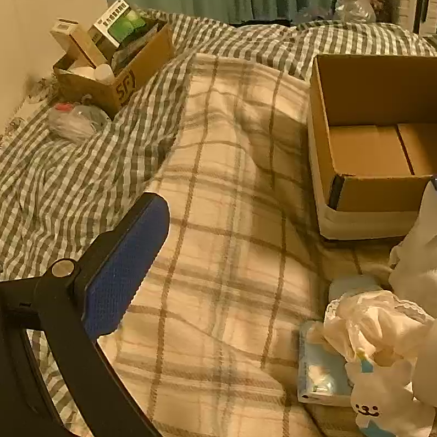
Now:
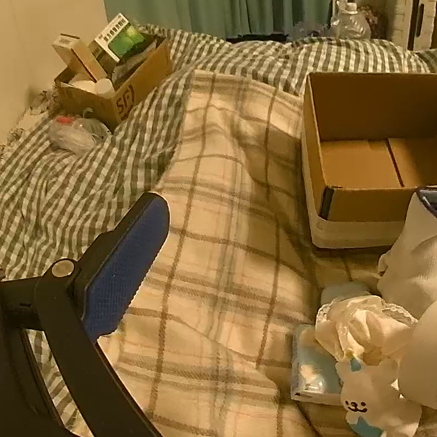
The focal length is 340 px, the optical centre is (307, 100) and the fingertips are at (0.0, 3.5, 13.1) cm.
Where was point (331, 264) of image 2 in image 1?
[339, 255]
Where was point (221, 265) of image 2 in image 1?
[224, 258]
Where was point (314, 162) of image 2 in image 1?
[322, 149]
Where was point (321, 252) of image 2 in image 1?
[329, 243]
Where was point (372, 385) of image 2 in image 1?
[384, 387]
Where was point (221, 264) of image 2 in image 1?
[223, 257]
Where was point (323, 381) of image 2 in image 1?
[332, 383]
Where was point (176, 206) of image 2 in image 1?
[177, 196]
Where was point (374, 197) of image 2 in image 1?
[386, 186]
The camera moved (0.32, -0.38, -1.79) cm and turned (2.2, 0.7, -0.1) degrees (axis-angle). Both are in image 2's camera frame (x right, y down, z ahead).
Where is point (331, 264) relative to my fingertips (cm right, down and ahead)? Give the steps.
In image 1: (339, 255)
Lens distortion: too large to triangulate
Estimated depth ≈ 31.7 cm
Right of the camera ≈ 2.4 cm
Down from the camera ≈ 16.7 cm
Offset = (right, down, depth) - fingertips = (2.4, 16.7, 31.7) - (0.0, 3.5, 13.1) = (2.4, 13.2, 18.6) cm
Between the fingers? no
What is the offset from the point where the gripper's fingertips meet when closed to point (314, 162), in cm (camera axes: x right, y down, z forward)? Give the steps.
In image 1: (322, 149)
Lens distortion: small
Corrected for the turn = (322, 149) rotated by (-2.2, -0.7, 0.1) degrees = (318, 162)
Shift in x = 318 - 314 = 4 px, too small to triangulate
Estimated depth ≈ 30.7 cm
Right of the camera = (x - centre x) · depth / focal length = (314 - 307) · 30.7 / 340 = 0.6 cm
Down from the camera = (y - centre y) · depth / focal length = (162 - 100) · 30.7 / 340 = 5.6 cm
Offset = (right, down, depth) - fingertips = (0.6, 5.6, 30.7) - (0.0, 3.5, 13.1) = (0.6, 2.1, 17.6) cm
Between the fingers? no
